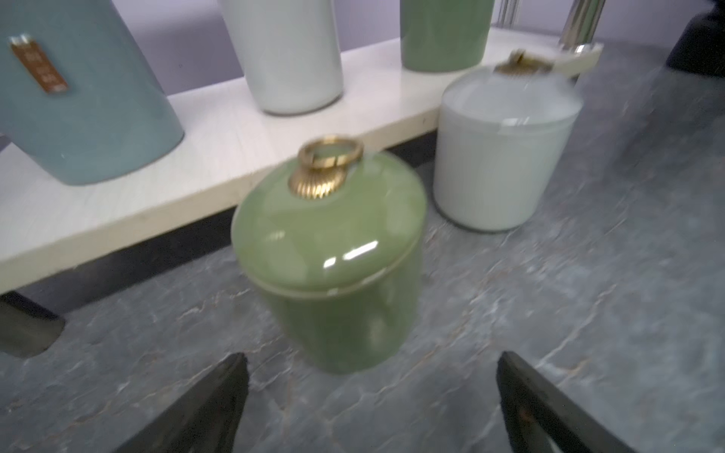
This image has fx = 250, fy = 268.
<question>The pale blue canister at (91, 131) - right of the hand or not?</question>
<answer>Nope.</answer>
<question>The olive green tea canister at (328, 224) - right of the hand or not?</question>
<answer>Nope.</answer>
<question>The white tea canister at (509, 109) - right of the hand or not?</question>
<answer>Yep.</answer>
<question>The white tea canister at (509, 109) relative to the end effector axis, up/down, as seen from the wrist camera in millimeters?</question>
<answer>Up 78 millimeters.</answer>
<question>Please estimate how far the white tea canister at (509, 109) lies ahead of the gripper tips along its pointing axis. I need it in millimeters.</question>
<answer>Around 77 millimeters.</answer>
<question>Report the distance the olive green tea canister at (328, 224) lies ahead of the fingertips along the gripper's heading. I need it in millimeters.</question>
<answer>Around 13 millimeters.</answer>
